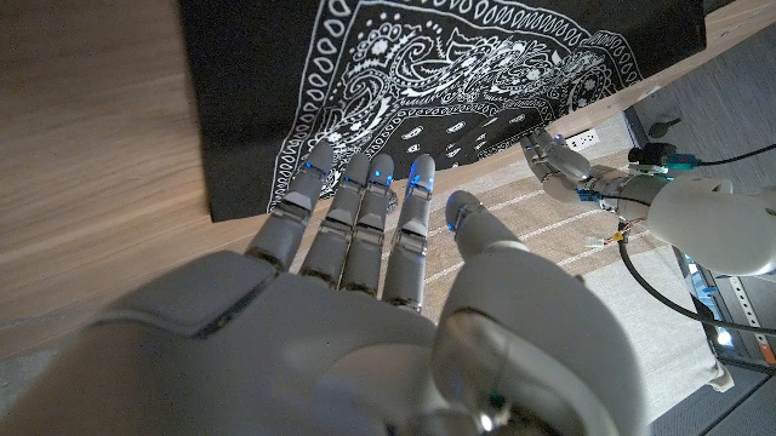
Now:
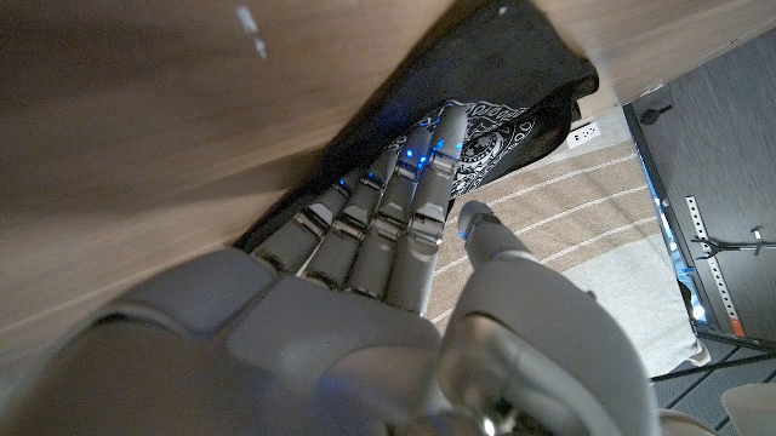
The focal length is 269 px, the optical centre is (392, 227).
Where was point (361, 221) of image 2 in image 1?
moved
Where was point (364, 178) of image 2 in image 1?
moved
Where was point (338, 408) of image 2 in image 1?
moved
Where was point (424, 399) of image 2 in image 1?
moved
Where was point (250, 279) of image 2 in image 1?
on the gripper
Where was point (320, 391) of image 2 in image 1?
moved
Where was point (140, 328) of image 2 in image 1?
on the gripper
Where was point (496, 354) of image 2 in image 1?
moved
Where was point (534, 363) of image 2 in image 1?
moved
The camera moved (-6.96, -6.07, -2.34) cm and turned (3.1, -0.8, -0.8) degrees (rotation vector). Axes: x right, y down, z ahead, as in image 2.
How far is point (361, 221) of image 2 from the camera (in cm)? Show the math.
Same point in image 1: it moved, so can't triangulate
Depth by eye ≈ 10.3 cm
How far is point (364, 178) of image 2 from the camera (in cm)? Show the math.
Same point in image 1: it moved, so can't triangulate
Depth by eye ≈ 11.2 cm
